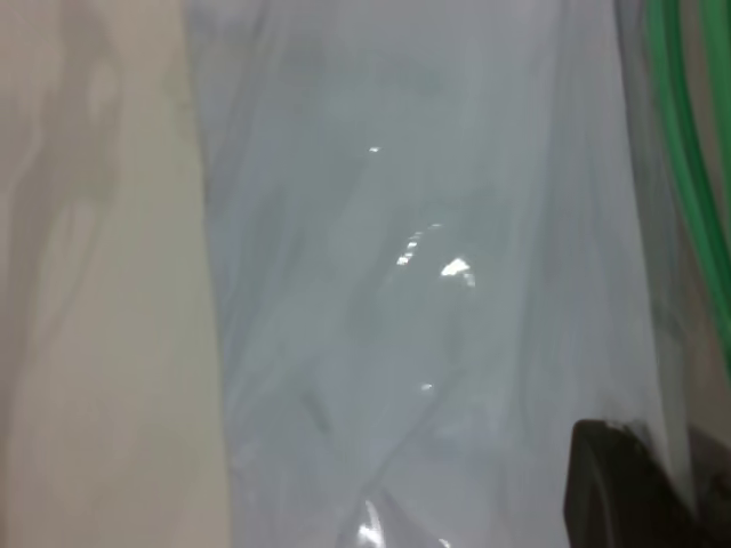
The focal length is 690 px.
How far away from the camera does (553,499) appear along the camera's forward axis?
6.59 inches

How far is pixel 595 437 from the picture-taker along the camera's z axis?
116mm

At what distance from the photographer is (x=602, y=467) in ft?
0.345

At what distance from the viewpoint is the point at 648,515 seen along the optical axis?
0.307 ft

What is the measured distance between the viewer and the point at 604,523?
3.68 inches

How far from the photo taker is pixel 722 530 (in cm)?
10.5
